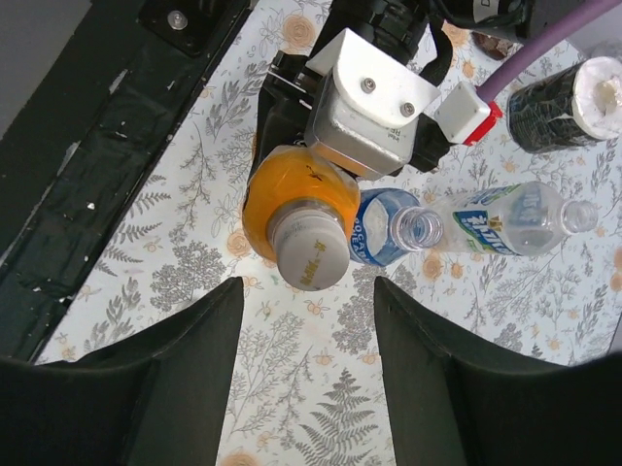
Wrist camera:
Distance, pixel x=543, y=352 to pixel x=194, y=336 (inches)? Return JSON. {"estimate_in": 24.1}
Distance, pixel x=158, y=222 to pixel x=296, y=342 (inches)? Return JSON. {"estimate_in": 7.9}
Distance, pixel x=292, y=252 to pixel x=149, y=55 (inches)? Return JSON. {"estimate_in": 14.0}
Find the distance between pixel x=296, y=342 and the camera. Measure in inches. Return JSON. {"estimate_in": 17.3}
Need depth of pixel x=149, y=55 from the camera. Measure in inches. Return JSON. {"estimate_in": 15.5}
